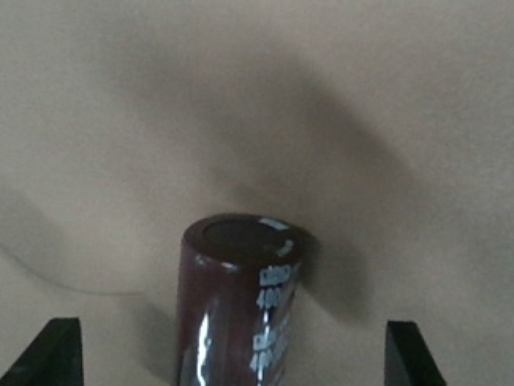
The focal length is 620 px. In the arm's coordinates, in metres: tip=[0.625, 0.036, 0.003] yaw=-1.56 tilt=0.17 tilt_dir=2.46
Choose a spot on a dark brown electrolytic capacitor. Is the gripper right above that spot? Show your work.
Dark brown electrolytic capacitor: at (238, 353)
Spot straight below the gripper: (232, 361)
Error right in the picture ≈ 0.005 m
Error up in the picture ≈ 0.014 m
Picture right, in the arm's axes = (cos(yaw), sin(yaw)) = (cos(-1.56), sin(-1.56)) = (0.011, -1.000)
Picture up, in the arm's axes = (-sin(yaw), cos(yaw)) = (1.000, 0.011)
Move = error right · picture right + error up · picture up = 0.005 · (0.011, -1.000) + 0.014 · (1.000, 0.011) = (0.014, -0.005) m
Goal = tip + move = (0.625, 0.036) + (0.014, -0.005) = (0.639, 0.031) m
Distance to move = √(0.014² + (-0.005)²) = 0.015 m
Lined up (within 0.02 m)? 0.015 < 0.02, so yes
